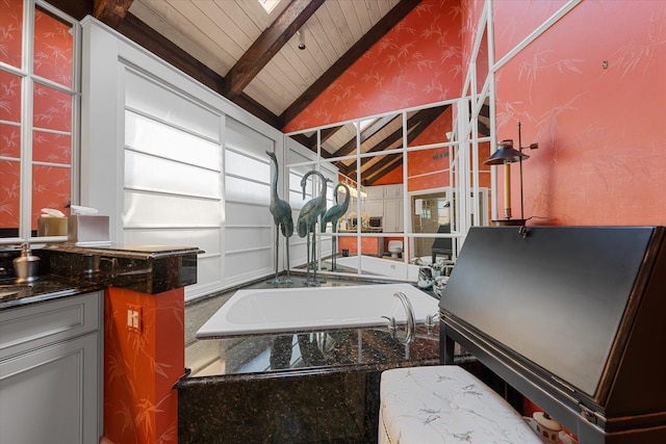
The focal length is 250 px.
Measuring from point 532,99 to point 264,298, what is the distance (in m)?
2.10

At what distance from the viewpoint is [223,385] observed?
106cm

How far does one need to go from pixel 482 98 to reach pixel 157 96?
2.27m

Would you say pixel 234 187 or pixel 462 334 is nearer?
pixel 462 334

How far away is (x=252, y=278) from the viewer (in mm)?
2689

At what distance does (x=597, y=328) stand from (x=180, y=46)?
9.17 feet

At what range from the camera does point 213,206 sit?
7.48 feet

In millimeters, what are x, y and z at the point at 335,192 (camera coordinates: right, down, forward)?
(30, -342, 2963)

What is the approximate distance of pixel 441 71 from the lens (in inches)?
101

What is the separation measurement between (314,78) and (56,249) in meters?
2.79

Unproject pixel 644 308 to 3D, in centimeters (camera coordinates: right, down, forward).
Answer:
(63, 18, 51)

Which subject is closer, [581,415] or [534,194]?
[581,415]

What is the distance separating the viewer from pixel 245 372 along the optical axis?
1.08m

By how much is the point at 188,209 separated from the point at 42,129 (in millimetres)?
889

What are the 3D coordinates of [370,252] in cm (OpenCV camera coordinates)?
(43, 34, 285)

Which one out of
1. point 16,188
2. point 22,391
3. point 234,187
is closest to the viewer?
point 22,391

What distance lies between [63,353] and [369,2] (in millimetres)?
3451

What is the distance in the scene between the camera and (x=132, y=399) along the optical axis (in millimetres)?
1036

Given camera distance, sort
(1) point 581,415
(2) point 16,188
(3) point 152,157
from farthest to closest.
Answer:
1. (3) point 152,157
2. (2) point 16,188
3. (1) point 581,415

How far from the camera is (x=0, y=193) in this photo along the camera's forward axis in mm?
1254

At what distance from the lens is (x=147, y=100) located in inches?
69.1

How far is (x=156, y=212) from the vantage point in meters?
1.82
